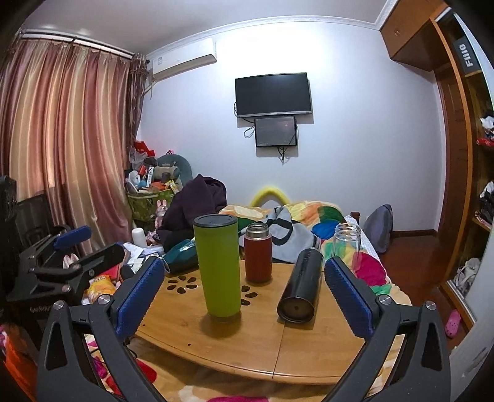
What's the grasp width for the green cup?
[A] 2 cm
[B] 6 cm
[C] 3 cm
[D] 1 cm
Answer: [B] 6 cm
From the camera, how far is the green cup?
[A] 25 cm
[B] 46 cm
[C] 13 cm
Answer: [A] 25 cm
